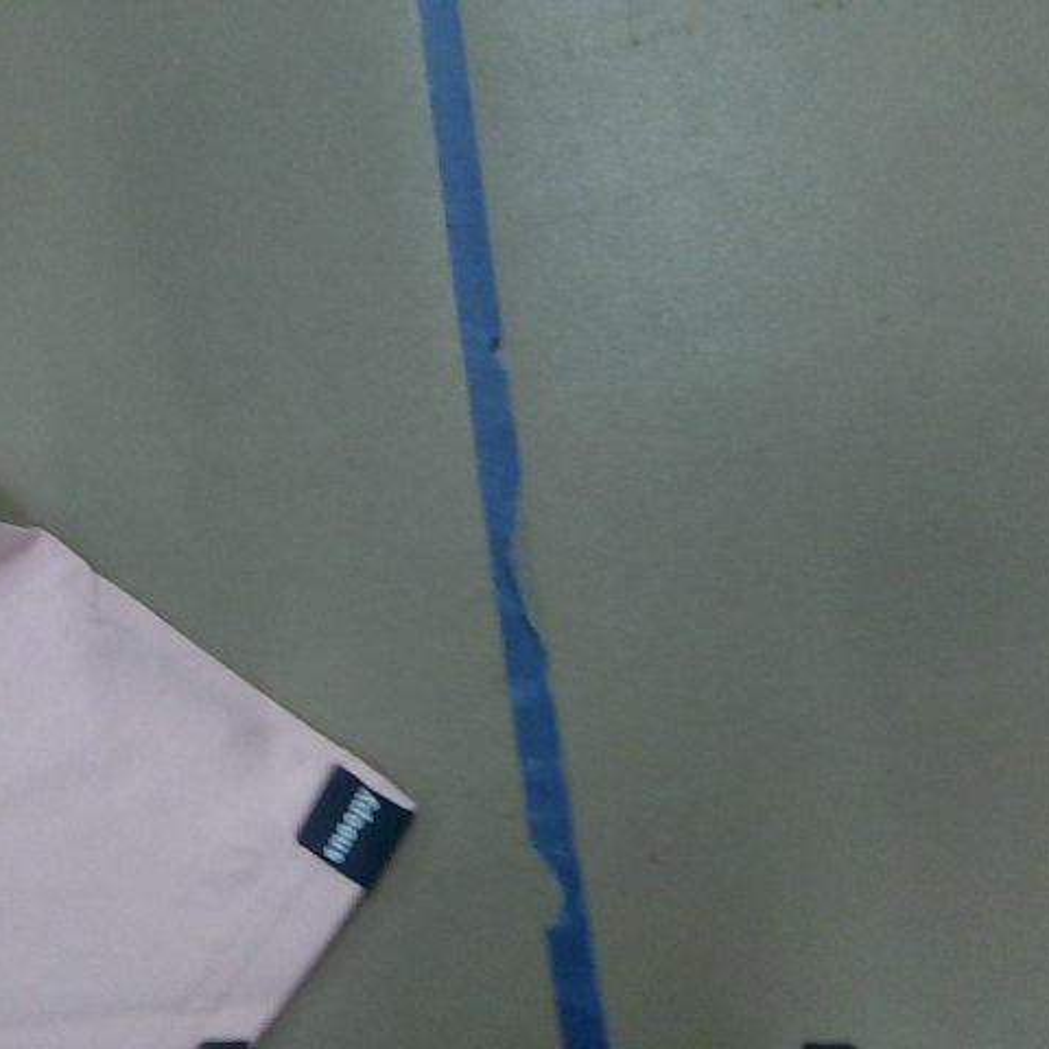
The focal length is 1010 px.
How much jaw opening does the dark sleeve tag at pixel [352, 829] require? Answer: Around 20 mm.
